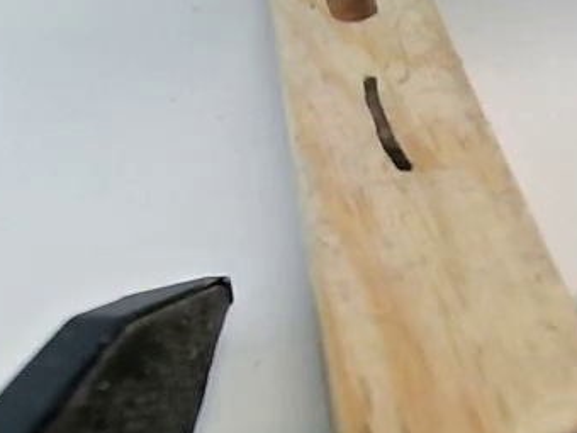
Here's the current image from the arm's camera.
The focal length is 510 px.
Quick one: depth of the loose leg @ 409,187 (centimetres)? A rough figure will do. About 8 cm.
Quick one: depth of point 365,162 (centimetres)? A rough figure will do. About 9 cm.
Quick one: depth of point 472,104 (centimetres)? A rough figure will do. About 9 cm.
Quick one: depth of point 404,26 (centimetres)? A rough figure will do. About 11 cm.
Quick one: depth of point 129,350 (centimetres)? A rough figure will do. About 7 cm.
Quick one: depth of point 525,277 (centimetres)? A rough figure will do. About 7 cm.
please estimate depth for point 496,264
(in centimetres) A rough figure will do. About 7 cm.
